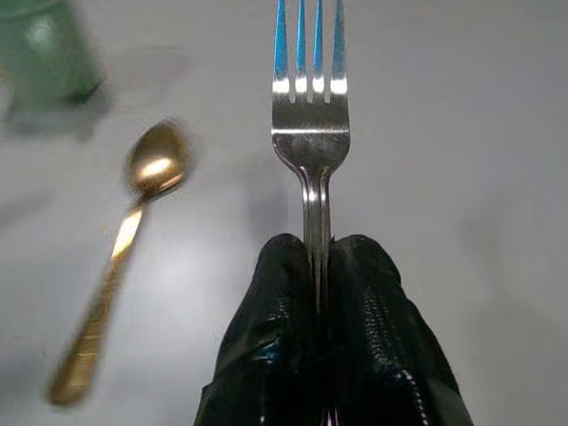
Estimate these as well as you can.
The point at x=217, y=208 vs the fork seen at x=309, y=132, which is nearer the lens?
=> the fork seen at x=309, y=132
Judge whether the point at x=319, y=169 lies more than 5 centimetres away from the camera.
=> yes
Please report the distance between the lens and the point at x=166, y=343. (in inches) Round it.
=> ~7 inches
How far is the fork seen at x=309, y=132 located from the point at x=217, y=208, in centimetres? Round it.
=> ~13 centimetres
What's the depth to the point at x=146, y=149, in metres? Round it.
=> ~0.25 metres
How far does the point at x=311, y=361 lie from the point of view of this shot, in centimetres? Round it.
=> ~7 centimetres
